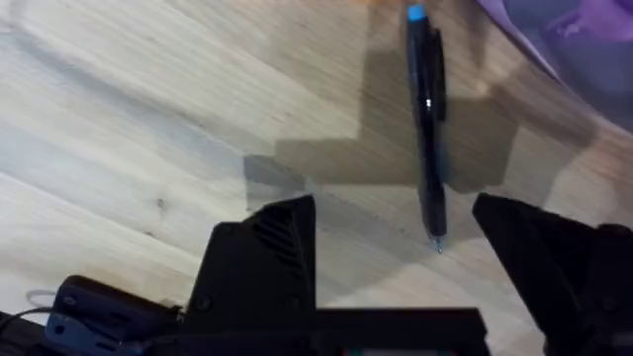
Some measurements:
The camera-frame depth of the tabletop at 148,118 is 19.7 cm.
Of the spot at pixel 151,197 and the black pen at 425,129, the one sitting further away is the spot at pixel 151,197.
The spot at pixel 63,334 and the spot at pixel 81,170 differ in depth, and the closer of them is the spot at pixel 81,170.
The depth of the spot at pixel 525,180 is 21.5 cm.
